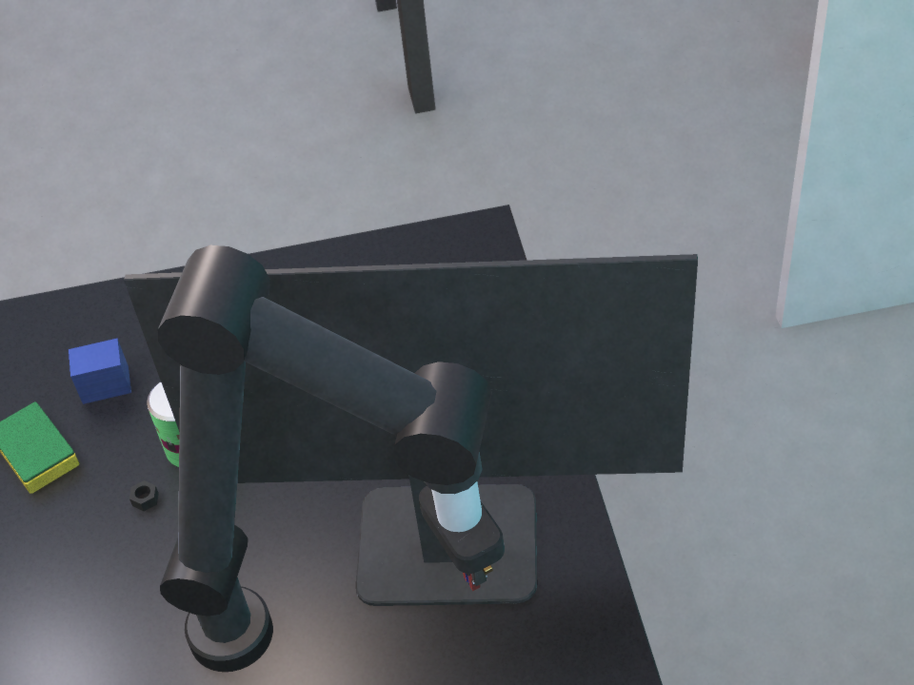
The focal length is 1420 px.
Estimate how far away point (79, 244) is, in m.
3.135
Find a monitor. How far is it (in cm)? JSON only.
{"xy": [545, 366], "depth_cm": 148.8}
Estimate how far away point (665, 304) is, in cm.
141.1
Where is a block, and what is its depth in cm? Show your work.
Position in the image: (99, 371)
Opposite edges: (93, 343), (105, 398)
Size in pixels = sqrt((105 - 93)^2 + (398 - 343)^2) = 56 px
Real size ≈ 7.7 cm
Depth = focal length * real size / size in pixels = 1420 * 7.7 / 56 = 195.2 cm
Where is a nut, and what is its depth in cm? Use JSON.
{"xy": [142, 490], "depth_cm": 183.9}
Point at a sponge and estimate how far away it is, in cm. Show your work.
Position in the image: (35, 448)
Opposite edges: (10, 464), (57, 430)
Size in pixels = sqrt((57 - 10)^2 + (464 - 430)^2) = 58 px
Real size ≈ 7.4 cm
Depth = focal length * real size / size in pixels = 1420 * 7.4 / 58 = 181.2 cm
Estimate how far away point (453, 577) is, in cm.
171.5
